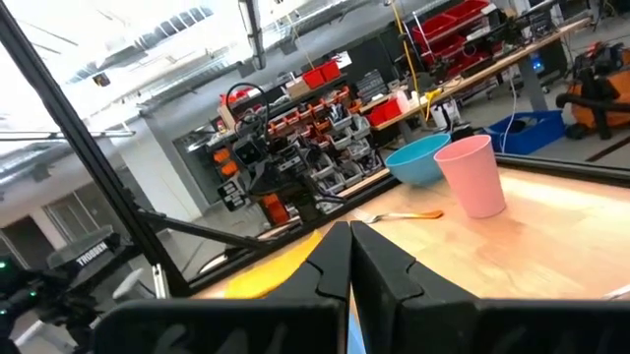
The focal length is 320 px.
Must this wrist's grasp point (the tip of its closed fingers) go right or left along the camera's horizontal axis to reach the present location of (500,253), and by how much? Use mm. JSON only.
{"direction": "right", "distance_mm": 213}

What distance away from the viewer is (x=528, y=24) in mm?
2710

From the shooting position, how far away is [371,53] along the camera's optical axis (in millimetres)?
4674

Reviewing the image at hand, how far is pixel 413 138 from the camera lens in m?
2.737

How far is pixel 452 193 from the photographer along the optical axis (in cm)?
59.4

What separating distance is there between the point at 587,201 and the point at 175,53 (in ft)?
15.674

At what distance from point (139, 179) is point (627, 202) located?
18.474ft

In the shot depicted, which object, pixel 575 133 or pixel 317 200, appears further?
pixel 575 133

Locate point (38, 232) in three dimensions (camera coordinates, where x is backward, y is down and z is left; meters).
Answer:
(-4.429, 0.754, 3.910)

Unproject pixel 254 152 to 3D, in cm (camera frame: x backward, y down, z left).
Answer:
(-61.7, -5.1, 12.0)

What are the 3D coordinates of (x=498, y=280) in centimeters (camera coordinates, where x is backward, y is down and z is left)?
(-34.6, 11.2, -20.0)

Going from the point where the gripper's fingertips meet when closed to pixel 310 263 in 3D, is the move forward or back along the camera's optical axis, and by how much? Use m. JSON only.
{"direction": "back", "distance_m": 0.036}

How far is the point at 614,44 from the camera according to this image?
6.711ft

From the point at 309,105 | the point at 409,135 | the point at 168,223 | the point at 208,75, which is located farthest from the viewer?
the point at 208,75

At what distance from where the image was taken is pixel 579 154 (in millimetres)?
2133

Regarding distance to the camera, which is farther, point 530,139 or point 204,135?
point 204,135

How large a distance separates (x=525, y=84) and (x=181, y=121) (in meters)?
4.604

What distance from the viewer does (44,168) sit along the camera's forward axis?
4443 millimetres

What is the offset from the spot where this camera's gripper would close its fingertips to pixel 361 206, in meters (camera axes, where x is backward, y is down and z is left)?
(-0.648, 0.046, -0.098)

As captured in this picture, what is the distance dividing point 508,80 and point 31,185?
7.040 m

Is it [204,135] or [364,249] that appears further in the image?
[204,135]

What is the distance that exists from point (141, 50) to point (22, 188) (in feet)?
8.666

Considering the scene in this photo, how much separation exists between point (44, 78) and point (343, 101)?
1888mm

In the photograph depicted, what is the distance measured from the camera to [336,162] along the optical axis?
94.69 inches

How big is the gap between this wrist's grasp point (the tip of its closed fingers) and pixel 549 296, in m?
0.297

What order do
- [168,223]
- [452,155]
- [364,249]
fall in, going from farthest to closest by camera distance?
1. [168,223]
2. [452,155]
3. [364,249]

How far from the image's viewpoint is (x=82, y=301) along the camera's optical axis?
743 millimetres
